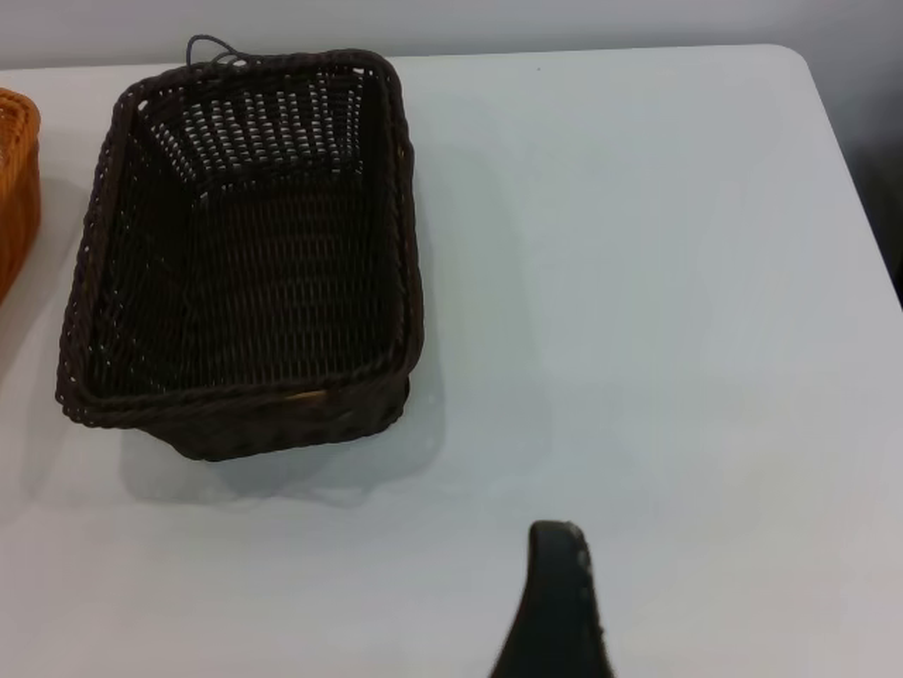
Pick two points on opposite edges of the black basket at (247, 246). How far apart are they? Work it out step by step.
True size: about 20.1 cm
Edges: (82, 236), (419, 268)
Size in pixels = sqrt((419 - 82)^2 + (268 - 236)^2) = 339 px
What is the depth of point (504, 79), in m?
0.714
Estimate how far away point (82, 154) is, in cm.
68.0
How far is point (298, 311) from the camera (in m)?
0.587
